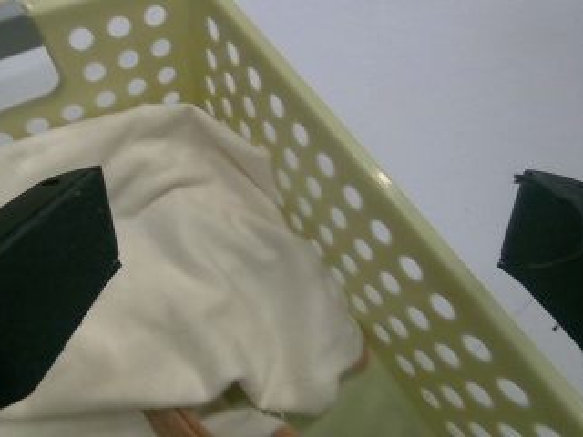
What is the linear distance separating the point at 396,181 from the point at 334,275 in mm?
80

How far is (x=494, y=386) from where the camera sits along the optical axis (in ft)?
0.391

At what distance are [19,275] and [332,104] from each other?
0.205 meters

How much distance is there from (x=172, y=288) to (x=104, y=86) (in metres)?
0.092

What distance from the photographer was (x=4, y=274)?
0.057 meters

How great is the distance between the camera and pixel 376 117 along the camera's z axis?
239 millimetres

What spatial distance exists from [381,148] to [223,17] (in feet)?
0.388

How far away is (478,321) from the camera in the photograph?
0.367 ft

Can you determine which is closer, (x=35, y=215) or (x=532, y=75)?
(x=35, y=215)

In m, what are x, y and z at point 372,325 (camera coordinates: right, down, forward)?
(0.033, 0.044, 0.164)

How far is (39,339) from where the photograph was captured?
65 millimetres

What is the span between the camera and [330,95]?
24.0 centimetres

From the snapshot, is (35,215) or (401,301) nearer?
(35,215)

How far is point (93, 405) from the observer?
0.404 ft

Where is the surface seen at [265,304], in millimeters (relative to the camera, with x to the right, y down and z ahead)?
(-11, 36, 163)

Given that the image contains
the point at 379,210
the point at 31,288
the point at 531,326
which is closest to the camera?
the point at 31,288

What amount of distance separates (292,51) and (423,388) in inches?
8.04

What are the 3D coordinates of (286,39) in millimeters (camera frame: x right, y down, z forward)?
(-3, -116, 255)

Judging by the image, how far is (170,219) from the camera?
16.4 cm

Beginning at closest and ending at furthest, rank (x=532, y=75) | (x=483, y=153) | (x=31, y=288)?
(x=31, y=288) → (x=483, y=153) → (x=532, y=75)

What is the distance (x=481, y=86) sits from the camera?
265mm

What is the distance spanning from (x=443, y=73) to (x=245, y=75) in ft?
0.551

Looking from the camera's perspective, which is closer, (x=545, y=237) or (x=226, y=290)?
(x=545, y=237)
